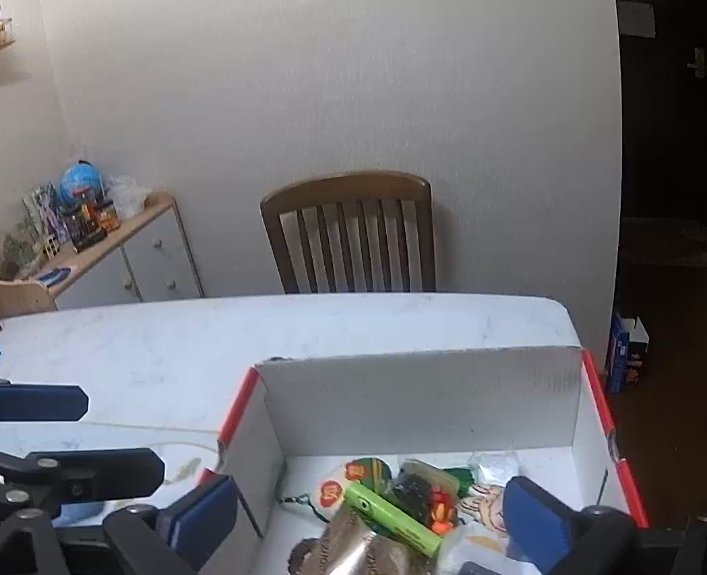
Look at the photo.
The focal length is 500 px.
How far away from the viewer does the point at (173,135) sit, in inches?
about 54.4 in
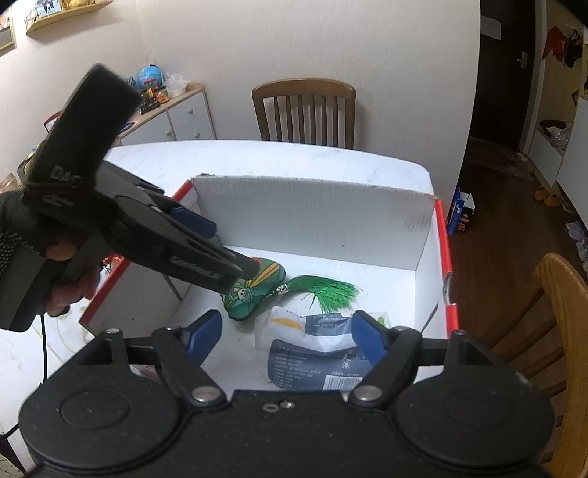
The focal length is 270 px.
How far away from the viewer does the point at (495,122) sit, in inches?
about 73.2 in
